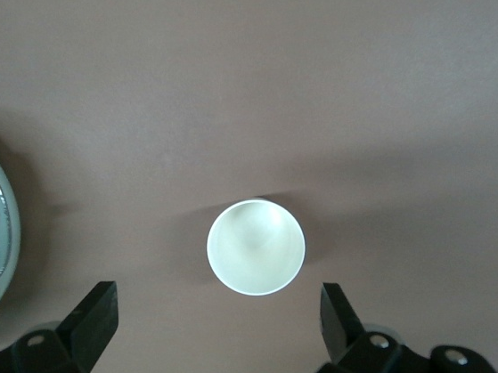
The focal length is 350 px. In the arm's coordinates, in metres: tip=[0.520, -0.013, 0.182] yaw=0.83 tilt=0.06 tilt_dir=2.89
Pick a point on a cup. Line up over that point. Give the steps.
Cup: at (257, 242)
Spot straight below the gripper: (235, 229)
Offset right in the image ≈ 0.020 m
Offset up in the image ≈ -0.014 m
Image right, in the arm's axes = (cos(yaw), sin(yaw)) = (cos(0.83), sin(0.83)) = (0.675, 0.738)
Image up, in the arm's axes = (-sin(yaw), cos(yaw)) = (-0.738, 0.675)
Move = offset right × image right + offset up × image up = 0.020 × (0.675, 0.738) + (-0.014) × (-0.738, 0.675) = (0.024, 0.005) m
New position = tip + move = (0.520, -0.013) + (0.024, 0.005) = (0.544, -0.008) m
Length of the move = √(0.024² + 0.005²) = 0.025 m
Lined up to begin with (within 0.02 m)? 0.025 ≥ 0.02, so no
